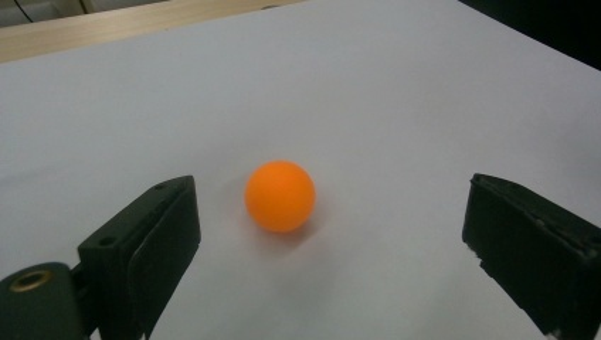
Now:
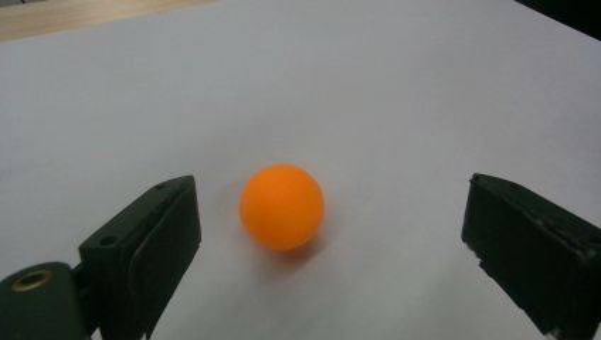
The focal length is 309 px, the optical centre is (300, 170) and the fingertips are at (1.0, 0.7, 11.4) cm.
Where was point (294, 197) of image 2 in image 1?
[290, 188]
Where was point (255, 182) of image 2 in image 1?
[257, 176]
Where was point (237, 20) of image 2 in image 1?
[238, 34]
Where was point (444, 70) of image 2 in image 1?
[434, 79]
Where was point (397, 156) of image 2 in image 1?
[388, 156]
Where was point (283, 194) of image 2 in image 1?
[281, 185]
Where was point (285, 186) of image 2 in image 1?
[283, 179]
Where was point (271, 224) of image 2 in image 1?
[271, 211]
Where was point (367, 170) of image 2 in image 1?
[359, 168]
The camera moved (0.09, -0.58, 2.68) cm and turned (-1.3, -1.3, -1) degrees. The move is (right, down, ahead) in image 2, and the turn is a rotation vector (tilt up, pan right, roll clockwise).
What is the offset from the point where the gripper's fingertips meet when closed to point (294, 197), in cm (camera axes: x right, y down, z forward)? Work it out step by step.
Same point in image 1: (290, 188)
Lens distortion: small
Without the rotation = (290, 188) rotated by (1.3, 1.3, 1) degrees = (297, 181)
Disparity in y = 181 − 197 = -16 px
Pixels from centre = 181 − 170 = 11 px
Depth = (focal length × move down − pixels from centre × move ahead) ÷ disparity = (309 × (-0.58) − 11 × 2.68) ÷ (-16) = (-179.22 − 29.48) ÷ (-16) = -208.7 ÷ (-16) = 13.0 cm
Right of the camera = (x − centre x) × depth ÷ focal length = (294 − 300) × 13.0 ÷ 309 = -0.3 cm
Down from the camera = (y − centre y) × depth ÷ focal length = (197 − 170) × 13.0 ÷ 309 = 1.1 cm
From the fingertips = (right, down, depth) − fingertips = (-0.3, 1.1, 13.0) − (1.0, 0.7, 11.4) = (-1.3, 0.4, 1.6) cm
Between the fingers? maybe
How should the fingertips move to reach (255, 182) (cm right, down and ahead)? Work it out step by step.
Same point in image 1: (257, 176)
Lens distortion: small, but there's too little parallax to triangulate reliably
Depth by eye ≈ 13.7 cm
Right of the camera = (x − centre x) × depth ÷ focal length = (255 − 300) × 13.7 ÷ 309 = -2.0 cm
Down from the camera = (y − centre y) × depth ÷ focal length = (182 − 170) × 13.7 ÷ 309 = 0.5 cm
From the fingertips = (right, down, depth) − fingertips = (-2.0, 0.5, 13.7) − (1.0, 0.7, 11.4) = (-3.0, -0.2, 2.3) cm
Between the fingers? no
